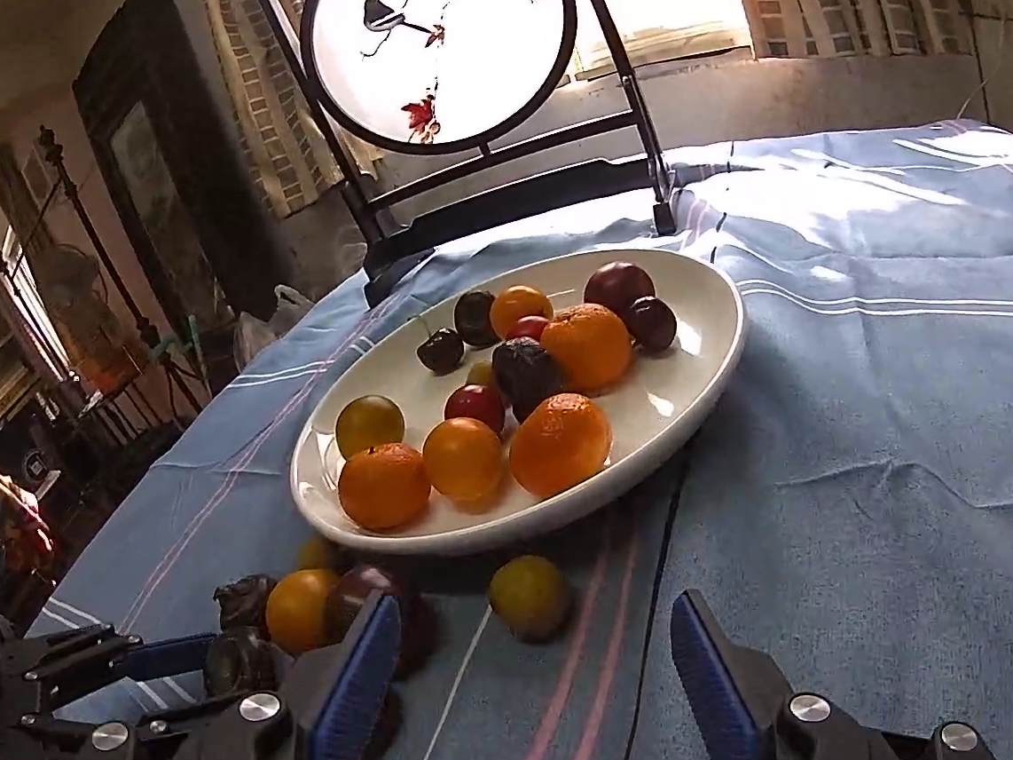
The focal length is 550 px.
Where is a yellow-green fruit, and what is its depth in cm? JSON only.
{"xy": [530, 597], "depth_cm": 17.8}
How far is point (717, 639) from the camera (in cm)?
9.6
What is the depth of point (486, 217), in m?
0.564
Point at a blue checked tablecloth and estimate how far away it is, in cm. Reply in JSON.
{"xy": [932, 568], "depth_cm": 13.5}
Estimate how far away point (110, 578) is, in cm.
34.2
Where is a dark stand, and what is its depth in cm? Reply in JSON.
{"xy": [440, 27], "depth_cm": 42.6}
